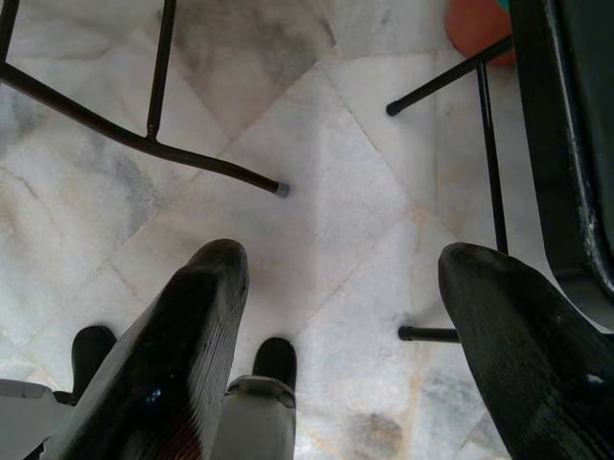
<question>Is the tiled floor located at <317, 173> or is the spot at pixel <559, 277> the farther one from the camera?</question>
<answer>tiled floor located at <317, 173></answer>
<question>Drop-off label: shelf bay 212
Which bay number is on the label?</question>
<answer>The label says bay 212.</answer>
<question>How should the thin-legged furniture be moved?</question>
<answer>lift it, don't drag it</answer>
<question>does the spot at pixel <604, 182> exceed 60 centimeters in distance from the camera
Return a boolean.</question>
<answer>false</answer>
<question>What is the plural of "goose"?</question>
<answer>geese</answer>
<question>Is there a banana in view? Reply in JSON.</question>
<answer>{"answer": "no"}</answer>
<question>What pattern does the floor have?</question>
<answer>marble-like veins and blotches</answer>
